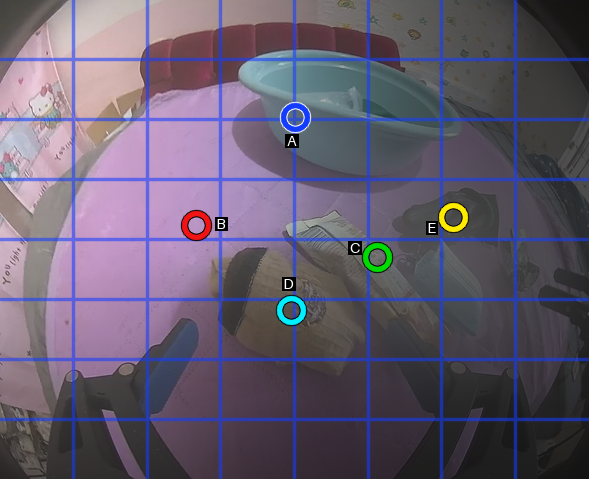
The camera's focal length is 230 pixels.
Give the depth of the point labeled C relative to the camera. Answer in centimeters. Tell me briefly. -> Depth: 15.2 cm.
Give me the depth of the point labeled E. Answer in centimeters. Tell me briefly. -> Roughly 17.1 cm.
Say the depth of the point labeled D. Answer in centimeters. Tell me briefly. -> 12.1 cm.
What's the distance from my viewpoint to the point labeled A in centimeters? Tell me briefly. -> Depth: 17.1 cm.
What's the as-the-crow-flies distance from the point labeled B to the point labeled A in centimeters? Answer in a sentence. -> It comes to 13.1 cm.
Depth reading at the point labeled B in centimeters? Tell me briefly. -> Depth: 19.3 cm.
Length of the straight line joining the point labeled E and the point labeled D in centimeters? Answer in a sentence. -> The distance is about 17.4 cm.
